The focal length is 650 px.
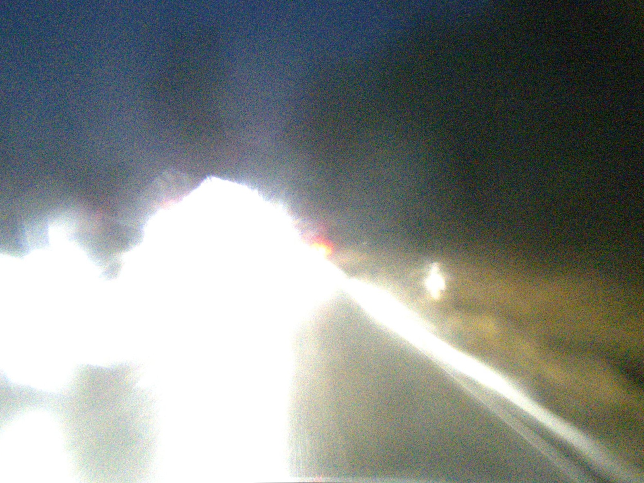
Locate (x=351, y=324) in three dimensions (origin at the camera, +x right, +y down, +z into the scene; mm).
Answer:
(537, 1418, 11677)

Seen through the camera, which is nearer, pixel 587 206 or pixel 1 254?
pixel 1 254

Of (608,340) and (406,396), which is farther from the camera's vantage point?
(608,340)

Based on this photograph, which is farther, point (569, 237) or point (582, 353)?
point (569, 237)

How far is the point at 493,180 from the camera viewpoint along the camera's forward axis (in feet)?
84.8

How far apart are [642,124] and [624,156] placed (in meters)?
0.69

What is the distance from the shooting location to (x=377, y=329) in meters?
11.4

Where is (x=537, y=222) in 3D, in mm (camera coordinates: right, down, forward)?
(5537, -469, 16890)

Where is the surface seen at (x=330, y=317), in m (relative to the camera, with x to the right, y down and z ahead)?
(0.16, 1.44, 13.00)

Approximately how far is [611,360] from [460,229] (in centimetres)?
1656

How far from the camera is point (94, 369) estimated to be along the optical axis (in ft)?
25.8

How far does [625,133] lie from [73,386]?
1162 centimetres

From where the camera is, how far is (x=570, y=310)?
30.4 ft

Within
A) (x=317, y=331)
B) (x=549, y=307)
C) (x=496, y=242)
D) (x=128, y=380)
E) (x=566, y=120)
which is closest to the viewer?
(x=128, y=380)

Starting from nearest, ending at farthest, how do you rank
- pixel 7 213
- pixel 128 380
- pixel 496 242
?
pixel 128 380 → pixel 7 213 → pixel 496 242

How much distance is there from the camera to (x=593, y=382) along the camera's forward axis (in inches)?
226

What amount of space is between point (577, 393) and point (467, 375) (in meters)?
1.83

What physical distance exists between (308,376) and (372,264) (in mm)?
22545

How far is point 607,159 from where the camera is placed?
1653 cm

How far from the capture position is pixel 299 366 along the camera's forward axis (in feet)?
25.9

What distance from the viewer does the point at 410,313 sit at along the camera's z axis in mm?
12725

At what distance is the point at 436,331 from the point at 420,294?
6.95 feet

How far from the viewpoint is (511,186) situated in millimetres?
24491
